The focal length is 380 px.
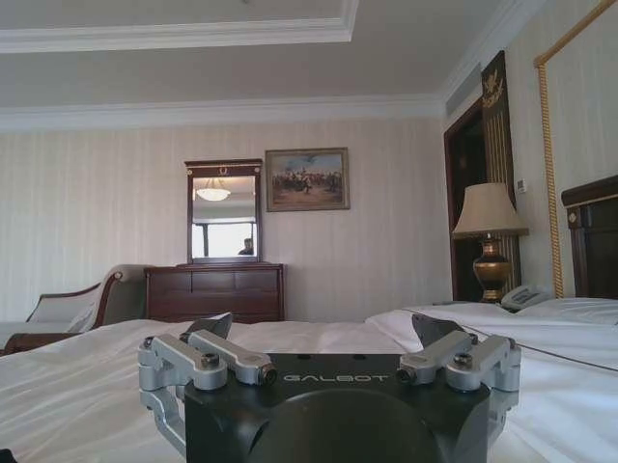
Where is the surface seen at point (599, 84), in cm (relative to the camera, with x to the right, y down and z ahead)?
(130.8, -66.6, 167.0)

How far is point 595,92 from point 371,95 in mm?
2095

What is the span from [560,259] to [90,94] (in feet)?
12.41

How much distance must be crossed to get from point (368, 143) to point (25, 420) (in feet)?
11.09

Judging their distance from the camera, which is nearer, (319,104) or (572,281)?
(572,281)

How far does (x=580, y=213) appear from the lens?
1716mm

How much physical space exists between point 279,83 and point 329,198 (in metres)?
1.11

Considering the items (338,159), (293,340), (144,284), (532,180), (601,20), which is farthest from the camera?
(338,159)

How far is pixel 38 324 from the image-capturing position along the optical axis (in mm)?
3178

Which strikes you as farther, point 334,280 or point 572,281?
point 334,280

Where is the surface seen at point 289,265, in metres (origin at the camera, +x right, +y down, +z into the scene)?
(-0.144, 0.293, 3.495)

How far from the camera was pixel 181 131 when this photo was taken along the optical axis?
11.854ft

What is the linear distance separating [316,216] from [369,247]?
0.57 meters

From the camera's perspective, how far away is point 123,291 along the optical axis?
292.2 cm

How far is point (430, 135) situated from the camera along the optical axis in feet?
11.78

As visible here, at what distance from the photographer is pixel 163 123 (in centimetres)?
361.7

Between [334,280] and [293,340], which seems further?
[334,280]

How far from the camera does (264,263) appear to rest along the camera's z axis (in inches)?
121.39

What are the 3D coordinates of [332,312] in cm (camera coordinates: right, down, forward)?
(25.3, 71.3, 345.1)

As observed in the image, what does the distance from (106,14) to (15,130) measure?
1897mm

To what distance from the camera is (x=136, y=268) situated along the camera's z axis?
2989 millimetres

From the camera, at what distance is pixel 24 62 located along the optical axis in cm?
282.0

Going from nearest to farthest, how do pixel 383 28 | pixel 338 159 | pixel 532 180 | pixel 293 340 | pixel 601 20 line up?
pixel 293 340 → pixel 601 20 → pixel 532 180 → pixel 383 28 → pixel 338 159
